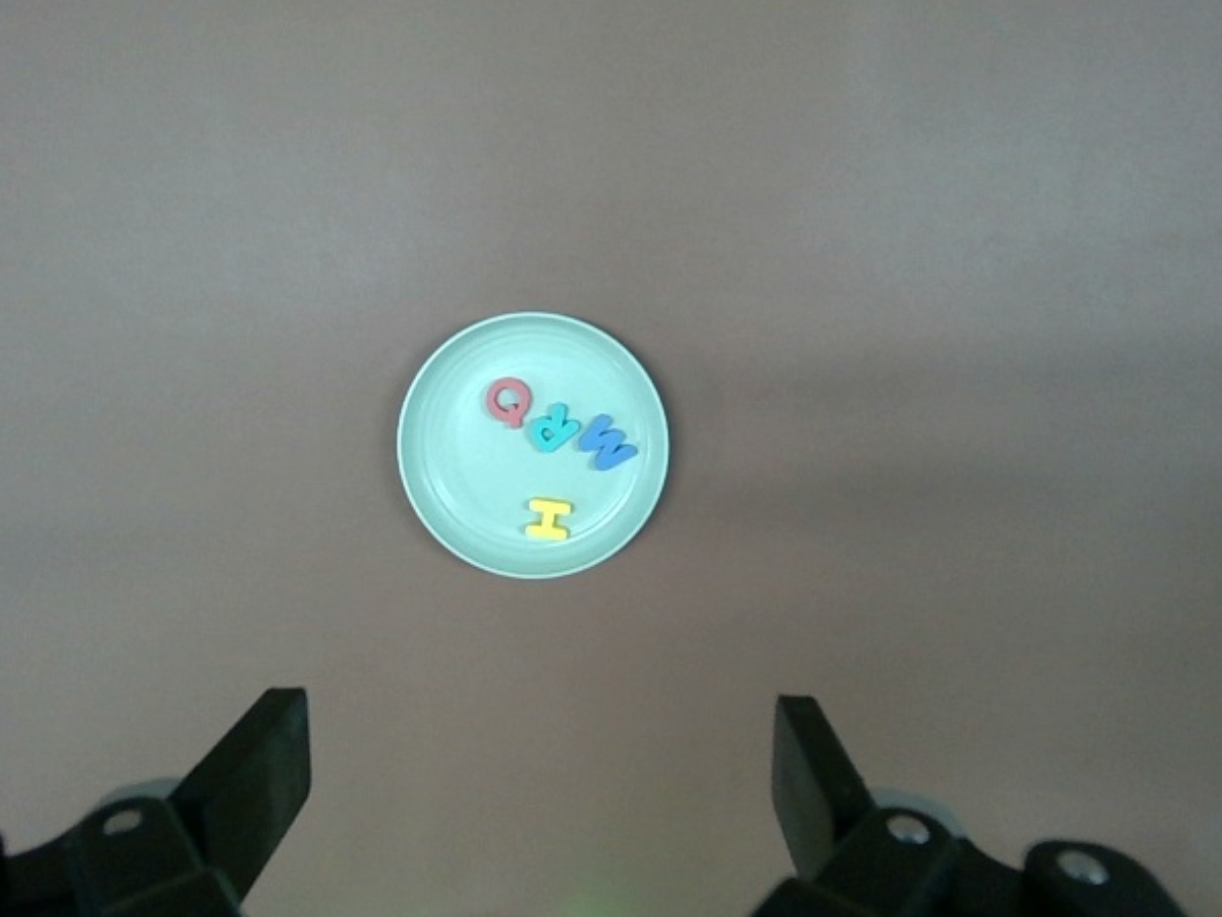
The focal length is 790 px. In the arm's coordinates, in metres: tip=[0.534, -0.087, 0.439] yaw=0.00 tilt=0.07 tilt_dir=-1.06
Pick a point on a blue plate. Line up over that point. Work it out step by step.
Blue plate: at (530, 408)
Spot straight below the gripper: (560, 435)
Offset right in the image ≈ -0.023 m
Offset up in the image ≈ 0.020 m
Image right, in the arm's axes = (cos(yaw), sin(yaw)) = (cos(0.00), sin(0.00)) = (1.000, 0.000)
Image up, in the arm's axes = (-sin(yaw), cos(yaw)) = (0.000, 1.000)
Move = offset right · image right + offset up · image up = -0.023 · (1.000, 0.000) + 0.020 · (0.000, 1.000) = (-0.023, 0.020) m
New position = tip + move = (0.534, -0.087) + (-0.023, 0.020) = (0.511, -0.067) m
Length of the move = √((-0.023)² + 0.020²) = 0.030 m
Lined up before moving (within 0.02 m)? 0.030 ≥ 0.02, so no
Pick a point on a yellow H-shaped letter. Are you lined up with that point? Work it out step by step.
Yellow H-shaped letter: at (552, 508)
Spot straight below the gripper: (560, 435)
Offset right in the image ≈ -0.008 m
Offset up in the image ≈ -0.057 m
Image right, in the arm's axes = (cos(yaw), sin(yaw)) = (cos(0.00), sin(0.00)) = (1.000, 0.000)
Image up, in the arm's axes = (-sin(yaw), cos(yaw)) = (0.000, 1.000)
Move = offset right · image right + offset up · image up = -0.008 · (1.000, 0.000) + (-0.057) · (0.000, 1.000) = (-0.008, -0.057) m
New position = tip + move = (0.534, -0.087) + (-0.008, -0.057) = (0.526, -0.144) m
Length of the move = √((-0.008)² + (-0.057)²) = 0.058 m
Lined up (within 0.02 m)? 0.058 ≥ 0.02, so no
